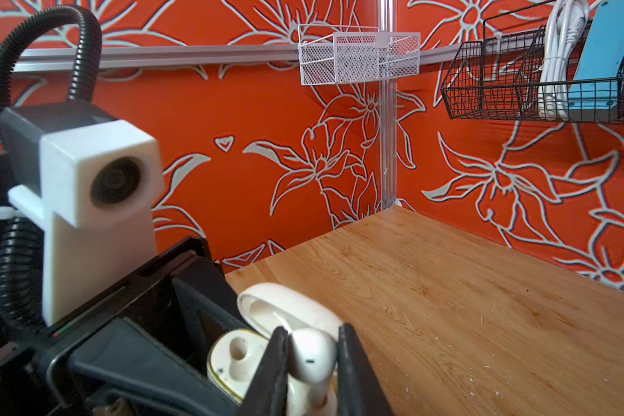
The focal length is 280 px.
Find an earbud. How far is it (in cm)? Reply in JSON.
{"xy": [312, 346], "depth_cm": 8.6}
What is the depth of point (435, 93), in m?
0.705
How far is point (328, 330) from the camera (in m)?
0.094
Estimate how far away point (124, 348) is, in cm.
10.5
